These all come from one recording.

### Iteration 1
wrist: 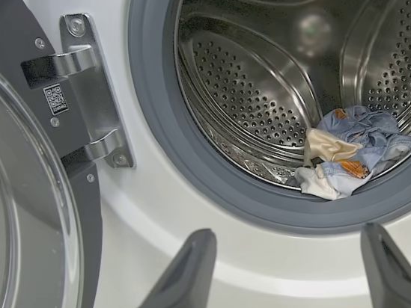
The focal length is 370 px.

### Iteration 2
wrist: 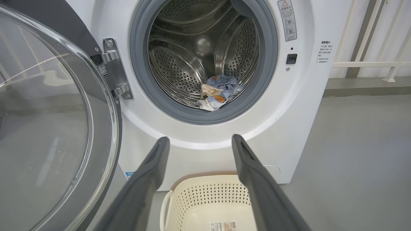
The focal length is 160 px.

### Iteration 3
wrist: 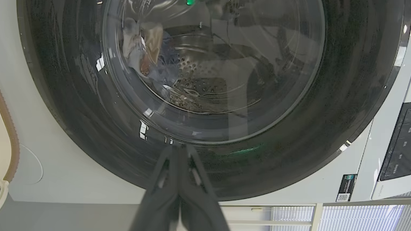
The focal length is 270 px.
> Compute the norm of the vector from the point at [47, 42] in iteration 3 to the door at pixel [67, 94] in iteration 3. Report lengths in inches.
3.0 inches
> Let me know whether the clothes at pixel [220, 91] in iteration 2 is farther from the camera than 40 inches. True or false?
False
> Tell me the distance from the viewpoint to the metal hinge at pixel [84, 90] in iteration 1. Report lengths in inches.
12.8 inches
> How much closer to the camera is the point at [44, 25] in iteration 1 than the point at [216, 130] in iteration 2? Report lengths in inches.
5.2 inches
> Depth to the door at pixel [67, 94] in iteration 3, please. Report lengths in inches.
13.8 inches
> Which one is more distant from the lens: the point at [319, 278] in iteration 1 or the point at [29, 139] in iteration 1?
The point at [319, 278] in iteration 1
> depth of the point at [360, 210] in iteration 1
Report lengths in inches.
14.0 inches
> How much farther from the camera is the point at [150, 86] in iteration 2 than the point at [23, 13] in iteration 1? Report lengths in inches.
4.1 inches
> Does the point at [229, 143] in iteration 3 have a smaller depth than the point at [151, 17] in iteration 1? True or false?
False
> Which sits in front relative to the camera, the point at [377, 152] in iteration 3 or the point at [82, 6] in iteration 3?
The point at [82, 6] in iteration 3
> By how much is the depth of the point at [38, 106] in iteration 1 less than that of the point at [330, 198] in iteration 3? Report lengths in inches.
6.9 inches
